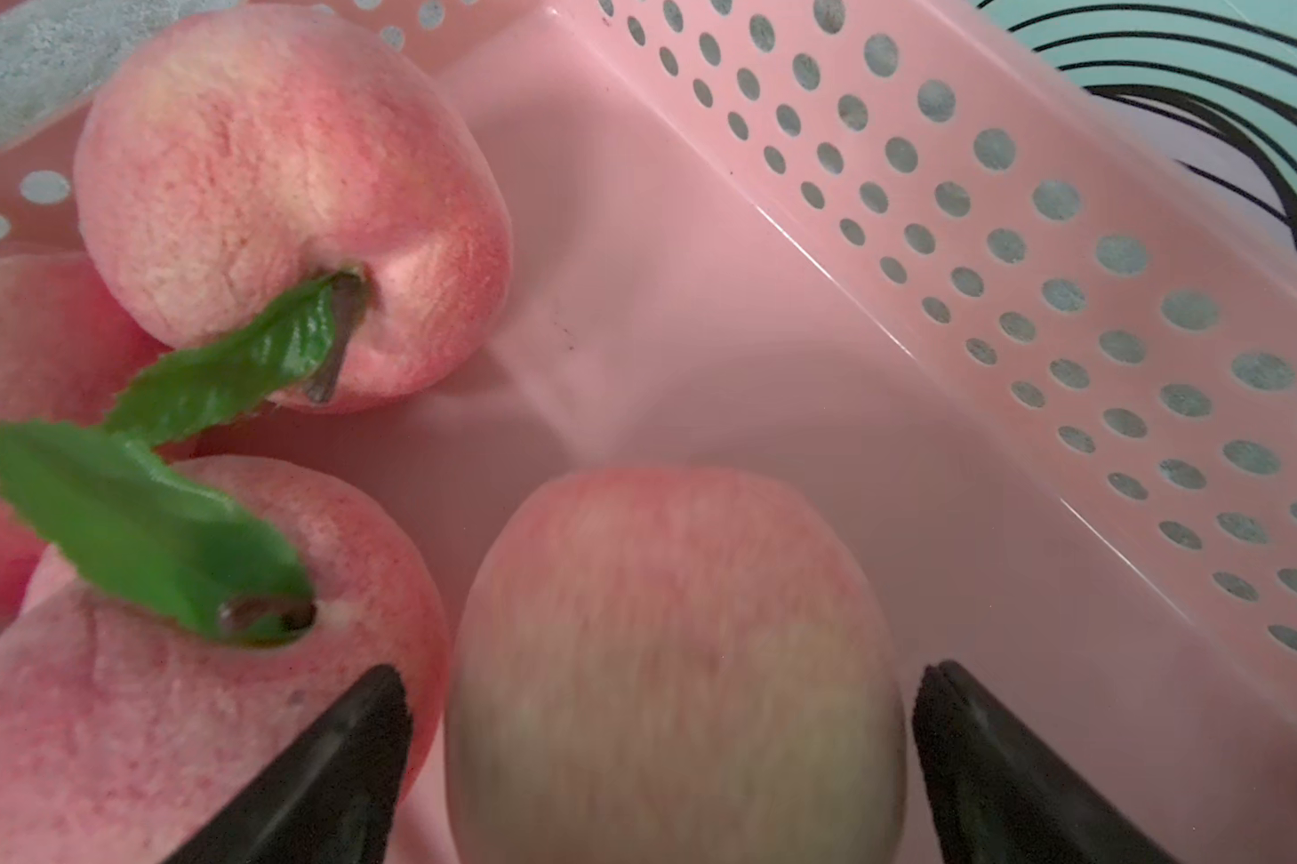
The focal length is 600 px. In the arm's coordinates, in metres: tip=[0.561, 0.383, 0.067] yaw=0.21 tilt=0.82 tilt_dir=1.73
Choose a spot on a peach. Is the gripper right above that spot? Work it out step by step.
Peach: pixel (115, 722)
Going straight down, the gripper lands at: (635, 659)
Gap right in the image ≈ -0.076 m
Gap up in the image ≈ -0.002 m
Image right, in the arm's axes = (cos(yaw), sin(yaw)) = (cos(0.21), sin(0.21)) = (0.978, 0.208)
Image up, in the arm's axes = (-sin(yaw), cos(yaw)) = (-0.208, 0.978)
Move = gap right × image right + gap up × image up = -0.076 × (0.978, 0.208) + (-0.002) × (-0.208, 0.978) = (-0.074, -0.018) m
Target = tip + move = (0.561, 0.383) + (-0.074, -0.018) = (0.487, 0.365) m
Length of the move = √((-0.074)² + (-0.018)²) = 0.076 m
Lined up (within 0.02 m)? 0.076 ≥ 0.02, so no
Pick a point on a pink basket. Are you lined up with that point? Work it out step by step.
Pink basket: pixel (868, 277)
Going straight down, the gripper lands at: (635, 659)
Gap right in the image ≈ 0.061 m
Gap up in the image ≈ 0.091 m
Image right, in the arm's axes = (cos(yaw), sin(yaw)) = (cos(0.21), sin(0.21)) = (0.978, 0.208)
Image up, in the arm's axes = (-sin(yaw), cos(yaw)) = (-0.208, 0.978)
Move = gap right × image right + gap up × image up = 0.061 × (0.978, 0.208) + 0.091 × (-0.208, 0.978) = (0.041, 0.102) m
Target = tip + move = (0.561, 0.383) + (0.041, 0.102) = (0.602, 0.485) m
Length of the move = √(0.041² + 0.102²) = 0.110 m
Lined up (within 0.02 m)? 0.110 ≥ 0.02, so no
